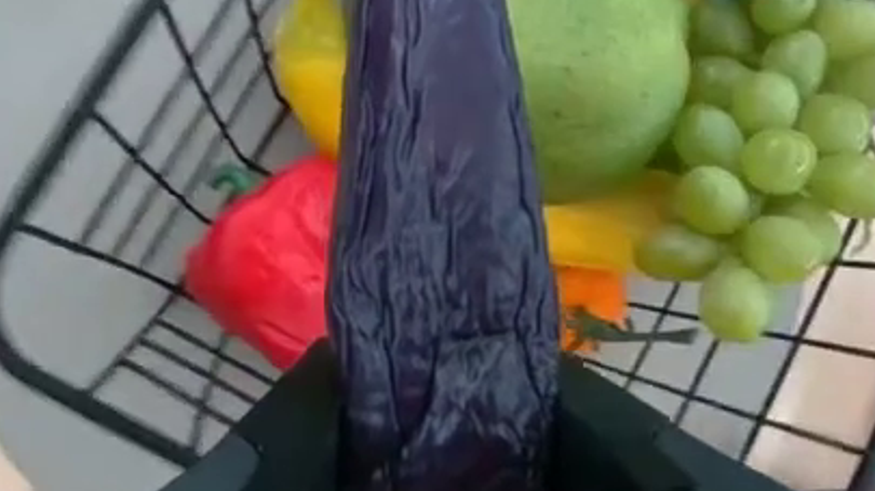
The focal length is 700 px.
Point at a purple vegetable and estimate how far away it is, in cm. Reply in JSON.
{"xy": [441, 284], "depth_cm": 7.7}
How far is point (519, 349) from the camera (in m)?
0.08
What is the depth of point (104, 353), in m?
0.27
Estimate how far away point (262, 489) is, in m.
0.06
